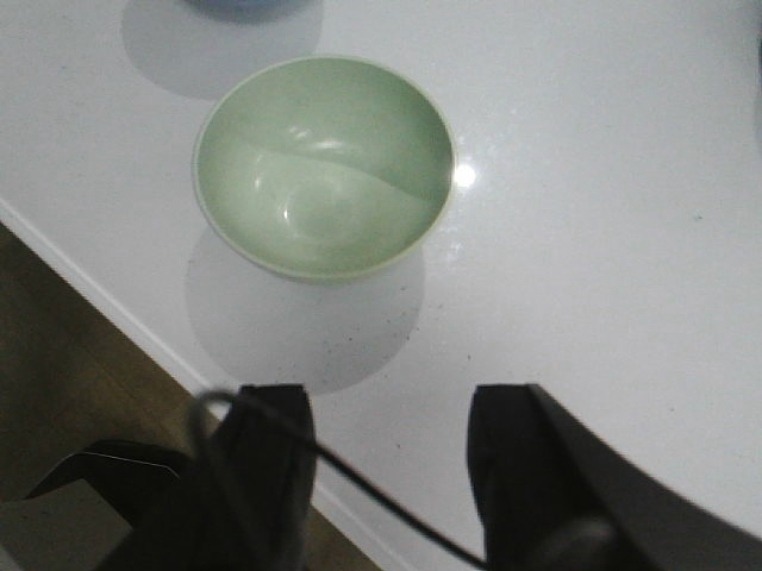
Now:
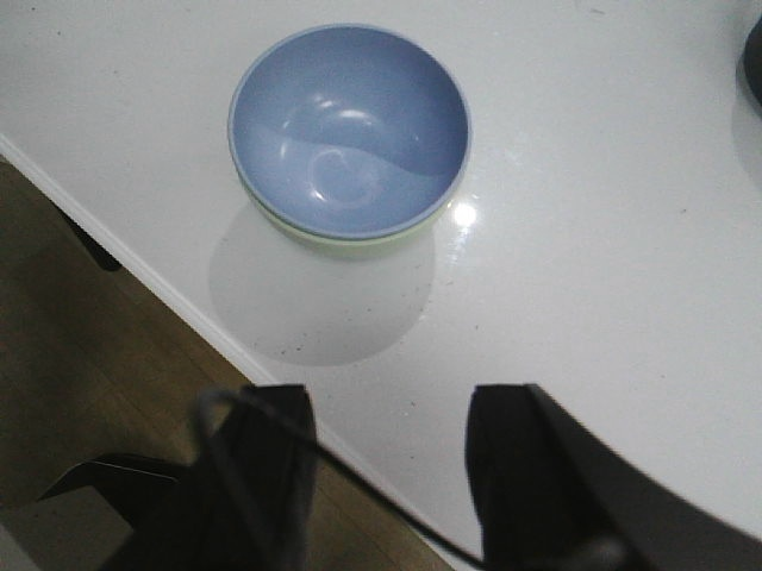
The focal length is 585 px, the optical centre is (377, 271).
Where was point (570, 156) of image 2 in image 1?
[570, 158]
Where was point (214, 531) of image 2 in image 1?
on the gripper
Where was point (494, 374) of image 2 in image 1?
hidden
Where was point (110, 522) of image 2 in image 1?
[103, 517]
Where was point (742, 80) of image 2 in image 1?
out of view
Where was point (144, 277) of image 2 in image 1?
[105, 308]
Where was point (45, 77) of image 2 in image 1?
out of view
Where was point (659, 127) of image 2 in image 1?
[666, 123]
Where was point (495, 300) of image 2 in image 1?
[489, 325]
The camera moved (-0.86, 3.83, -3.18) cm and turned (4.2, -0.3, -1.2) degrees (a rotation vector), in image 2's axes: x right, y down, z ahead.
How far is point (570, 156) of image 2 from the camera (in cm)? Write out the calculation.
Match in image 1: (570, 158)
Lens distortion: small
Without the rotation = (570, 158) rotated by (-4.2, 0.3, 1.2) degrees = (573, 206)
Parallax in y = 206 - 156 = 50 px
Pixels from centre = 206 - 271 = -65 px
Depth = (focal length * move down - pixels from centre * move ahead) / parallax = (585 * 3.83 - (-65) * (-3.18)) / 50 = (2240.55 - 206.7) / 50 = 2033.85 / 50 = 40.7 cm
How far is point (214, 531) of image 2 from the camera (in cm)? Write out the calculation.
Match in image 1: it moves with the camera, so can't triangulate
Estimated depth ≈ 7.4 cm
